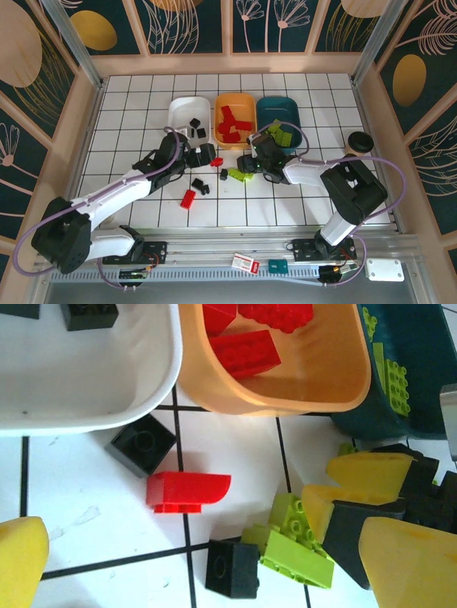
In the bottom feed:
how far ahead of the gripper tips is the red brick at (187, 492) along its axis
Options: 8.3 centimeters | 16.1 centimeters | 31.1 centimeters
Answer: 8.3 centimeters
